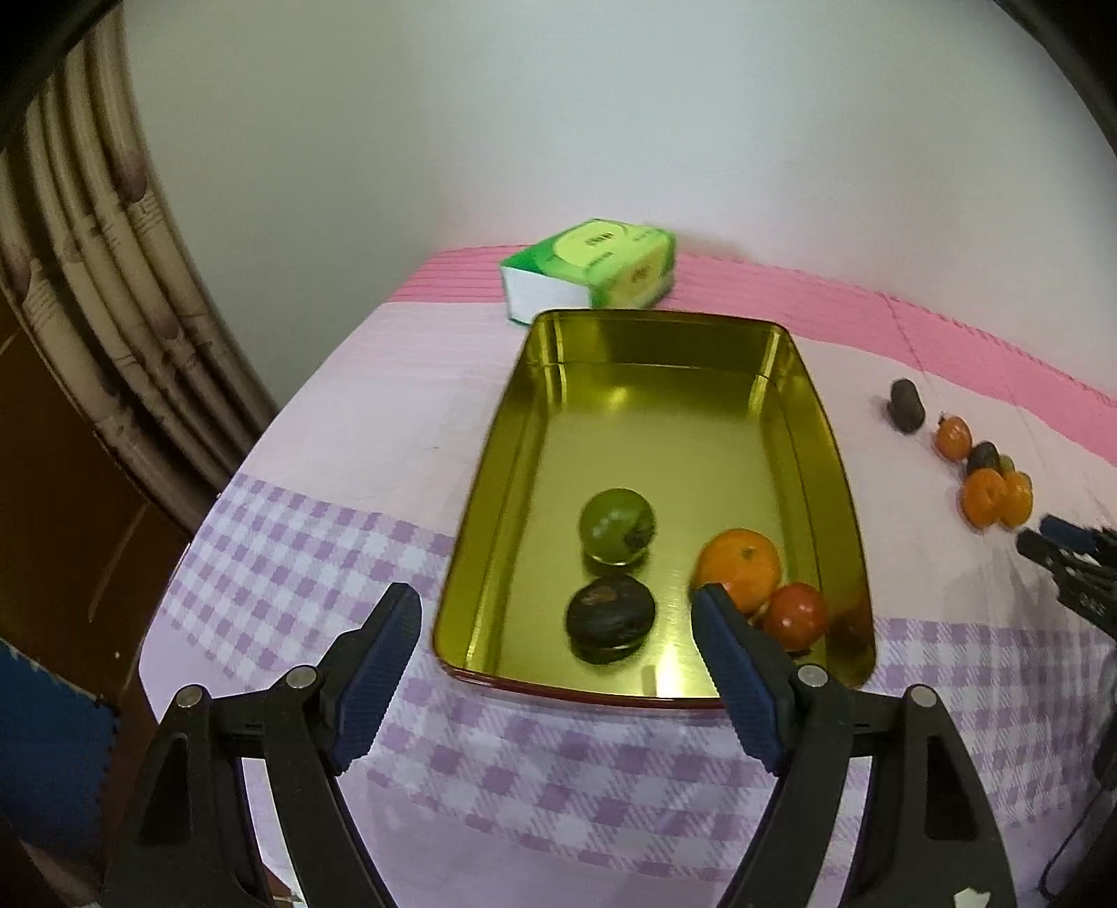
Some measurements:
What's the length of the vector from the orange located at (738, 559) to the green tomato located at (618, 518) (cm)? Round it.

6 cm

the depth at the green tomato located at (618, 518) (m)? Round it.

0.20 m

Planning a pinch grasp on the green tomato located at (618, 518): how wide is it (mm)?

36 mm

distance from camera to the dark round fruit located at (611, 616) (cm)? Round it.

17 cm

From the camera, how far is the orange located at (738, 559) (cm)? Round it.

17 cm

